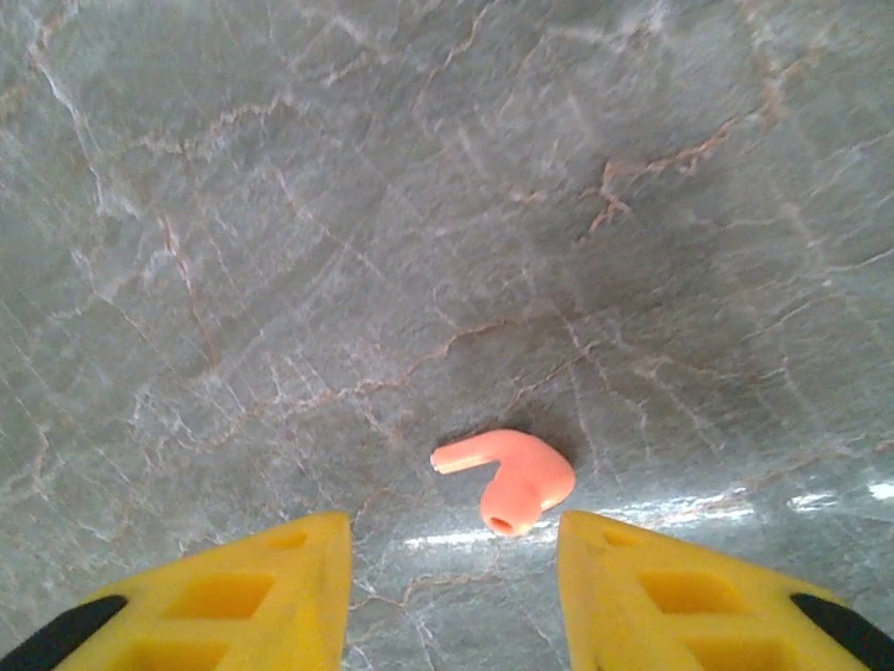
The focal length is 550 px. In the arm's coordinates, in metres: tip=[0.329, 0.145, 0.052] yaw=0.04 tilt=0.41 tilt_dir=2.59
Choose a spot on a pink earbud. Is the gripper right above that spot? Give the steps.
Pink earbud: at (532, 481)
Going straight down, the gripper lands at: (501, 458)
Offset right in the image ≈ 0.007 m
Offset up in the image ≈ -0.003 m
Image right, in the arm's axes = (cos(yaw), sin(yaw)) = (cos(0.04), sin(0.04)) = (0.999, 0.040)
Image up, in the arm's axes = (-sin(yaw), cos(yaw)) = (-0.040, 0.999)
Move = offset right × image right + offset up × image up = 0.007 × (0.999, 0.040) + (-0.003) × (-0.040, 0.999) = (0.007, -0.003) m
New position = tip + move = (0.329, 0.145) + (0.007, -0.003) = (0.336, 0.142) m
Length of the move = √(0.007² + (-0.003)²) = 0.008 m
Lined up (within 0.02 m)? 0.008 < 0.02, so yes
